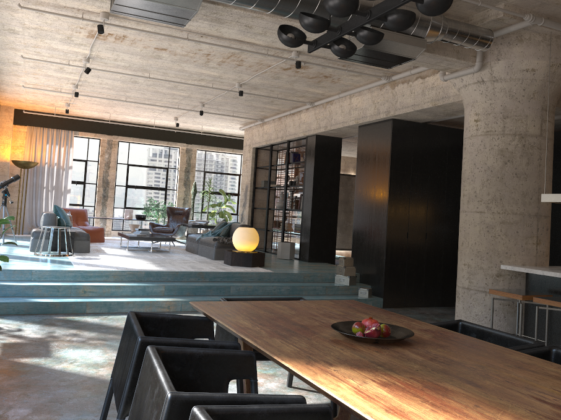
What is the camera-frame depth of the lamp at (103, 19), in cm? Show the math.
Edges: (105, 11), (100, 34)
Actual size across the view ≈ 28.2 cm
Size in pixels = √((105 − 100)² + (34 − 11)²) = 24 px
Focal length ≈ 550 px
Depth = focal length × actual size ÷ size in pixels = 550 × 28.2 ÷ 24 = 646.2 cm
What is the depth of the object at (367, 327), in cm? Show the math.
Edges: (353, 327), (380, 327)
Actual size across the view ≈ 14.6 cm
Size in pixels = 380 − 353 = 27 px
Depth = focal length × actual size ÷ size in pixels = 550 × 14.6 ÷ 27 = 297.4 cm
